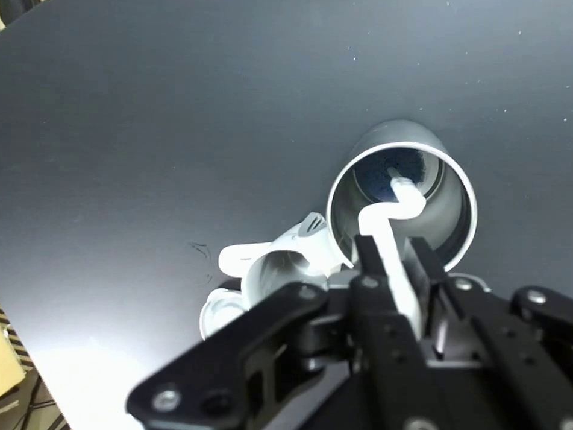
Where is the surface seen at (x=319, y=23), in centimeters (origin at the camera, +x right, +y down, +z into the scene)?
(3.4, -19.7, 45.6)

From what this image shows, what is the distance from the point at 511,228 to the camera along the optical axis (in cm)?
45.4

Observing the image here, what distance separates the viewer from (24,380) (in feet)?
5.170

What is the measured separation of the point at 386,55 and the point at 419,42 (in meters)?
0.034

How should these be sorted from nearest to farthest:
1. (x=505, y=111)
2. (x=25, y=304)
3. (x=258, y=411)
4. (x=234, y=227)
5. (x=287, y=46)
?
(x=258, y=411) → (x=505, y=111) → (x=287, y=46) → (x=234, y=227) → (x=25, y=304)

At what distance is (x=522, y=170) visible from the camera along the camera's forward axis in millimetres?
439

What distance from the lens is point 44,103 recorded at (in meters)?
0.554

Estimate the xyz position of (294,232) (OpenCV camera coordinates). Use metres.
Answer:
(0.008, 0.018, 0.447)

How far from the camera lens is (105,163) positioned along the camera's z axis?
0.553 m

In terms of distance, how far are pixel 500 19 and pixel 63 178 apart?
528 mm

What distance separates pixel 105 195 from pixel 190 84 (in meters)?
0.179

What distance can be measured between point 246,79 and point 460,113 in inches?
9.03

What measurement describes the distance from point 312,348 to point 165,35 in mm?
466

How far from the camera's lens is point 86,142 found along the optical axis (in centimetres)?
55.4

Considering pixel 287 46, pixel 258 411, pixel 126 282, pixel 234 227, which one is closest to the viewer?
pixel 258 411

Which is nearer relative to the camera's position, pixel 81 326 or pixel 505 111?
pixel 505 111

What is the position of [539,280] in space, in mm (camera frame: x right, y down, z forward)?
(272, 71, 459)

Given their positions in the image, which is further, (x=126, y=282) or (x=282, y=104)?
(x=126, y=282)

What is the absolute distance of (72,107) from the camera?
0.547 m

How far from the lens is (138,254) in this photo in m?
0.573

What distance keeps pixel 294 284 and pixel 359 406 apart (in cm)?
4.5

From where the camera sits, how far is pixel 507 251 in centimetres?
46.1

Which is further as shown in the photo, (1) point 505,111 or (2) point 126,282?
(2) point 126,282
